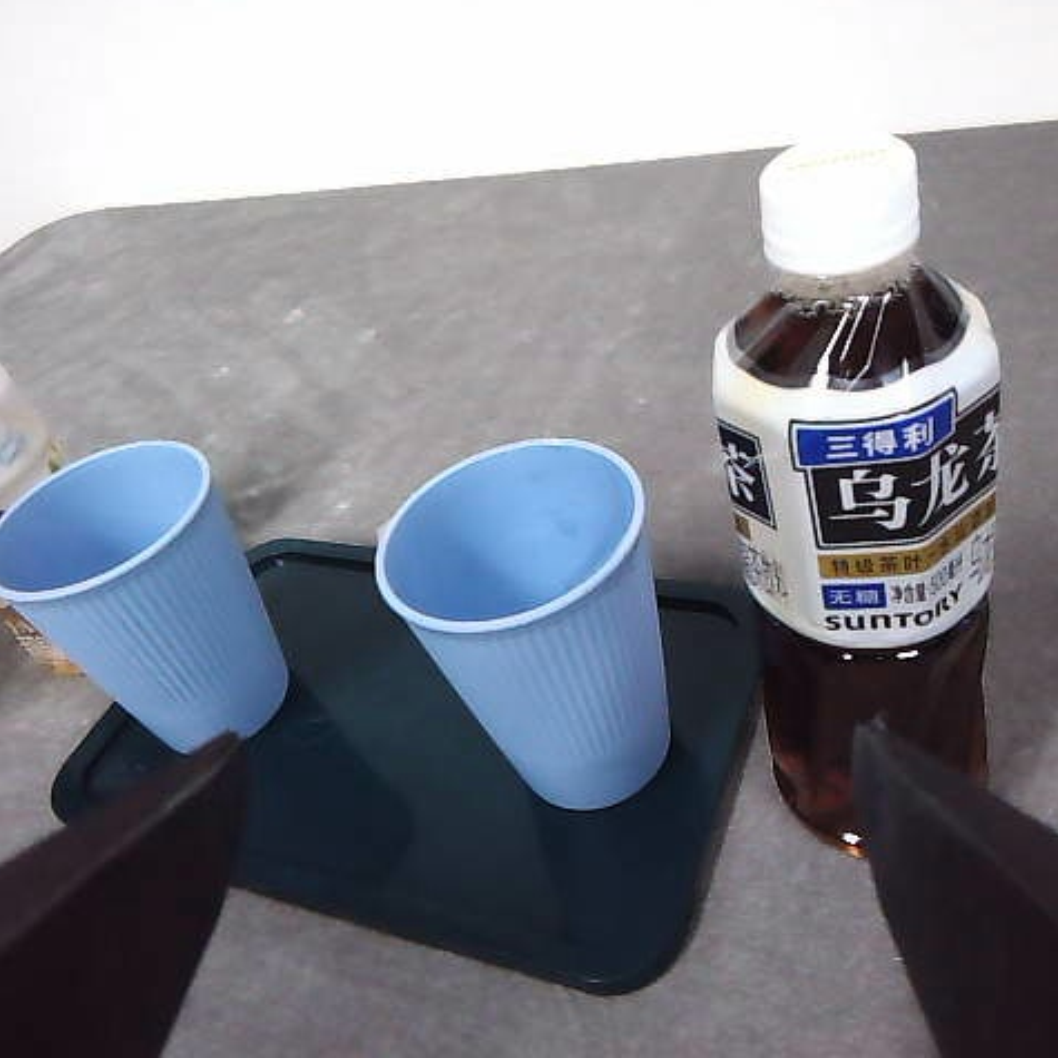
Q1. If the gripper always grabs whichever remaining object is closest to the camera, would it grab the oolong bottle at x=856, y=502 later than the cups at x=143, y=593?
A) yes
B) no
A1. B

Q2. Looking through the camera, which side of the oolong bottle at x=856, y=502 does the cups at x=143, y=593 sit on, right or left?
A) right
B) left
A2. B

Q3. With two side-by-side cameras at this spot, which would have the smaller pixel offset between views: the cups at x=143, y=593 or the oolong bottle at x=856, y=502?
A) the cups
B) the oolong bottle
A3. A

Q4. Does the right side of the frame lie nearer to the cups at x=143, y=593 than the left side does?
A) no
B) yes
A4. A

